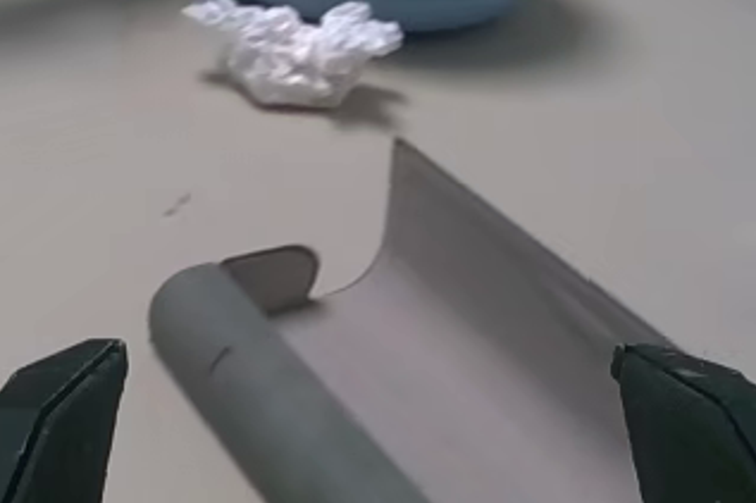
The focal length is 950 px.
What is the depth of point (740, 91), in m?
0.474
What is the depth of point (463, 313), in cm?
28.2
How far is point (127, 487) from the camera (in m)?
0.234
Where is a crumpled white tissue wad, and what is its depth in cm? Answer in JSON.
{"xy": [289, 44], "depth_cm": 39.6}
